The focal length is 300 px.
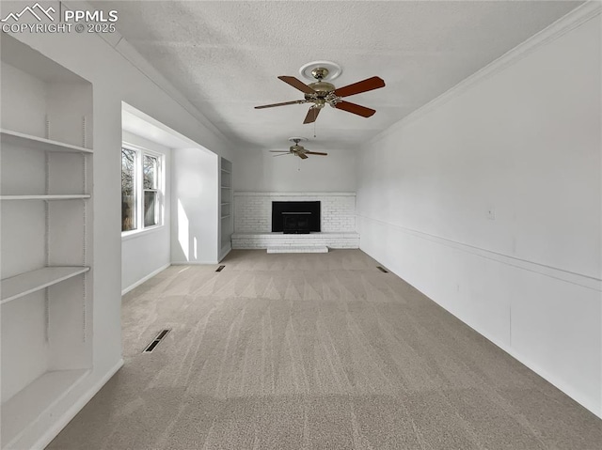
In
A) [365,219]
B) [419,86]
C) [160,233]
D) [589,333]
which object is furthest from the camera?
[365,219]

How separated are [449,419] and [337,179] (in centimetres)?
697

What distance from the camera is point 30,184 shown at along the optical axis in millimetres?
1898

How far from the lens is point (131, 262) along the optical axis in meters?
4.41

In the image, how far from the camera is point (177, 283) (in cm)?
468

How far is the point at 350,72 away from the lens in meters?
2.97

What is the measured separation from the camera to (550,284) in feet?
7.37

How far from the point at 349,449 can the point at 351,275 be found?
3.67m

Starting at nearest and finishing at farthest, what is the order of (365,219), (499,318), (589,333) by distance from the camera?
1. (589,333)
2. (499,318)
3. (365,219)

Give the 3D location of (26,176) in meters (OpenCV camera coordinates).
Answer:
(-1.71, -0.30, 1.87)

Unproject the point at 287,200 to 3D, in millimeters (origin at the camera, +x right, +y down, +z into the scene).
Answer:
(-374, -670, 8242)

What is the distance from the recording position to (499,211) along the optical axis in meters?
2.76

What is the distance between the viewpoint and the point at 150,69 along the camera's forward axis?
2812mm

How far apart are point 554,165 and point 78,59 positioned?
131 inches

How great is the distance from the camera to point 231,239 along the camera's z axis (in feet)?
25.4

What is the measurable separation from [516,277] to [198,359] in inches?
109

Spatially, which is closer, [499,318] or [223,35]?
[223,35]

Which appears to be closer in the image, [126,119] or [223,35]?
[223,35]

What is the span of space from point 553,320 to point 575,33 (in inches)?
79.7

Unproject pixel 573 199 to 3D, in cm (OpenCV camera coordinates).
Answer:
(187, -17, 207)

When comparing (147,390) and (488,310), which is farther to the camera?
(488,310)

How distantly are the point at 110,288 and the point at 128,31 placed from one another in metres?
1.92

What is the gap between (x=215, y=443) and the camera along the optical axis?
1647mm
